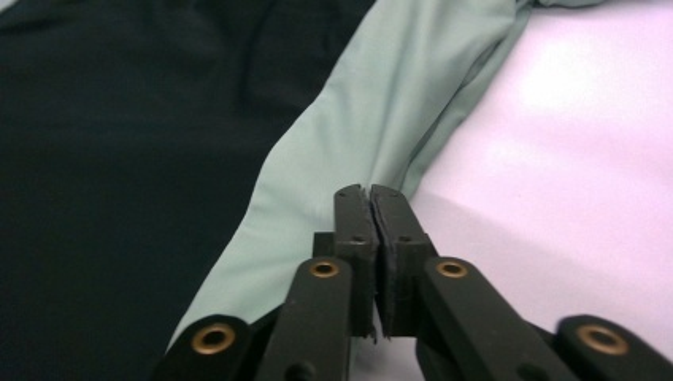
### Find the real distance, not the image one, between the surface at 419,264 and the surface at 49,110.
Roughly 21.9 centimeters.

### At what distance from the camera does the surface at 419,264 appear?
Roughly 7.6 centimeters.

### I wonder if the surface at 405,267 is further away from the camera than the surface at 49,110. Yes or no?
No.

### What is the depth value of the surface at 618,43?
Roughly 15.8 centimeters.

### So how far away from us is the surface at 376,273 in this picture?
Roughly 8.7 centimeters.

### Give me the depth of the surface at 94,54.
Roughly 20.3 centimeters.

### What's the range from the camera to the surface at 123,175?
Roughly 16.5 centimeters.

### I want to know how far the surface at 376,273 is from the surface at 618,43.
Roughly 16.6 centimeters.

